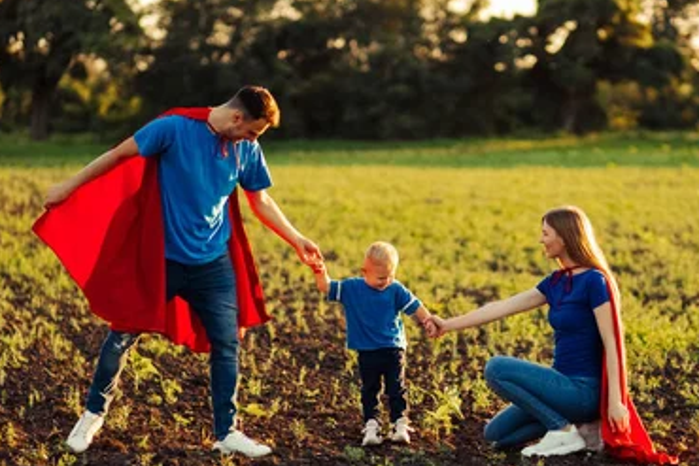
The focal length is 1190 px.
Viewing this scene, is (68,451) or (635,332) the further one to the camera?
(635,332)

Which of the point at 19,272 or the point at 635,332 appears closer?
the point at 635,332

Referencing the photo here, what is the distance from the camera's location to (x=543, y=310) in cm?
1210

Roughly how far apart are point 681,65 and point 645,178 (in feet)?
84.4

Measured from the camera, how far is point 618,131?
5075 cm

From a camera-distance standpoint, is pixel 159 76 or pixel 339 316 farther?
pixel 159 76

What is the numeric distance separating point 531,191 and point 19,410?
18032 millimetres

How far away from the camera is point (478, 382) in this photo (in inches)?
352

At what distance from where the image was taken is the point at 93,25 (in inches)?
1835

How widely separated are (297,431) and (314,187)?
18.3m

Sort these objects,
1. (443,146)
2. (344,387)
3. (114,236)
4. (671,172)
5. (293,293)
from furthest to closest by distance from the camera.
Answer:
(443,146) → (671,172) → (293,293) → (344,387) → (114,236)

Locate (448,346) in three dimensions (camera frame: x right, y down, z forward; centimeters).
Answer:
(87, 99, 1035)

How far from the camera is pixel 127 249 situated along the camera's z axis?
6.94m

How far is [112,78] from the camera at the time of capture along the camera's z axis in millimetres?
53158

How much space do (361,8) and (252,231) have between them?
130 ft

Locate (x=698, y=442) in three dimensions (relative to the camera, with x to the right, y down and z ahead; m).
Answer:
(2.21, 1.33, 7.40)

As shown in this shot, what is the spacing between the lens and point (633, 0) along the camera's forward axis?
52.3m

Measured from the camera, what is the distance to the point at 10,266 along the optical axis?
13.5 m

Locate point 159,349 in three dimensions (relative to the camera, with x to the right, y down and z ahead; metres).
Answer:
(-1.58, 0.97, 9.91)

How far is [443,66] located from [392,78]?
298 centimetres

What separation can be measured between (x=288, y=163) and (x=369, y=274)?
29322mm

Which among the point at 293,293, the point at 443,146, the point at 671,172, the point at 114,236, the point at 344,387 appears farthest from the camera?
the point at 443,146

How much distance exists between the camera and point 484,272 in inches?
567
